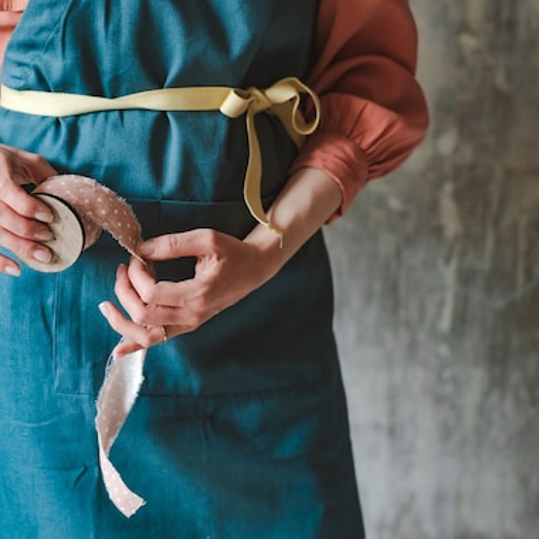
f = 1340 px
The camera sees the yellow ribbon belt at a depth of 1.3 m.
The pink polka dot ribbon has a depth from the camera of 1.2 m.
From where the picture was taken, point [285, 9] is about 1.3 m away.
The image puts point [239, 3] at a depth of 1.3 m.
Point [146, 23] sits 1.3 m from the camera.
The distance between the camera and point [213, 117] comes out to 1.3 m.
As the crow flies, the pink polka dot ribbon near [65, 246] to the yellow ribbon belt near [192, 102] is 0.2 m.
